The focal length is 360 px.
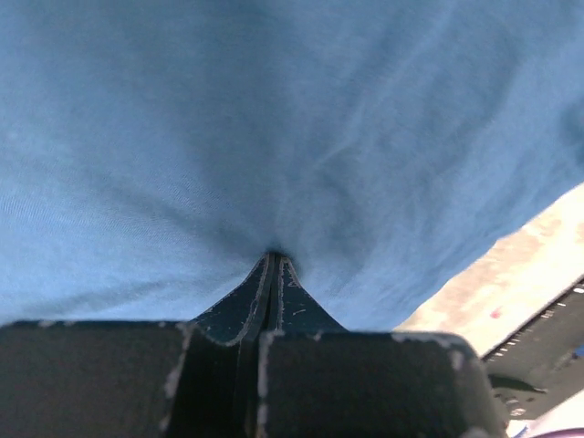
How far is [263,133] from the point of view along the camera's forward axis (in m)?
0.117

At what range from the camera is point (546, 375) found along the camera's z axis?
0.268 meters

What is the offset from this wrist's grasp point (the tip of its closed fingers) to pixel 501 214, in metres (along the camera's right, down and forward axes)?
(0.099, -0.021, 0.007)

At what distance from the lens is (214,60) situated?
0.101 metres

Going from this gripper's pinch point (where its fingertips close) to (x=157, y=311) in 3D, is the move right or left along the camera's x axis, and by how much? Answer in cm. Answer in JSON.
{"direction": "left", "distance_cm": 5.2}

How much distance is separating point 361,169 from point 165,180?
7.0cm

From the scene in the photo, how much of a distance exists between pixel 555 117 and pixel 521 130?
13 millimetres

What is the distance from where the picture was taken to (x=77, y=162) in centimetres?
11.0

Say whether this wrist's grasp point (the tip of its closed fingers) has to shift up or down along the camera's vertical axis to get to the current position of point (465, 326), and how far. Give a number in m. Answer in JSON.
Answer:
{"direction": "down", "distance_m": 0.045}

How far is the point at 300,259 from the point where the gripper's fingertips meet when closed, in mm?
10

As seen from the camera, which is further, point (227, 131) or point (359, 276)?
point (359, 276)

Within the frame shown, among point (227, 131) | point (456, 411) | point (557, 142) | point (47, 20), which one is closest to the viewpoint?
point (456, 411)

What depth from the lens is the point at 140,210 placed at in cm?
12.4

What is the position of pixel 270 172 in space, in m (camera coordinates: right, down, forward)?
(-0.007, -0.017, 0.126)

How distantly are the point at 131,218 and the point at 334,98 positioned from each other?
0.081 metres

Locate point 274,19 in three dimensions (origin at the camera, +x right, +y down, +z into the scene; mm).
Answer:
(-4, -55, 97)

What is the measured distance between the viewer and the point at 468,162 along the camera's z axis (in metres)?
0.137

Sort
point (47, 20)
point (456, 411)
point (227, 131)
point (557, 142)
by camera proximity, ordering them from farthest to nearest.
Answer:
point (557, 142), point (227, 131), point (47, 20), point (456, 411)

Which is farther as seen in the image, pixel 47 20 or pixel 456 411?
pixel 47 20

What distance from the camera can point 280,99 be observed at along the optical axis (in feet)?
0.364

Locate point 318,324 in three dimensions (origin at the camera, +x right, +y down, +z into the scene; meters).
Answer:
(0.006, 0.023, 0.079)

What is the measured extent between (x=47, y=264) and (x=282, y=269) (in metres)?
0.086

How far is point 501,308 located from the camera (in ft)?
0.682

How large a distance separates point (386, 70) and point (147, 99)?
7.3cm

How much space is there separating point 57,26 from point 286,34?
0.058 m

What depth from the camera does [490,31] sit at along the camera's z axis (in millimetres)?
110
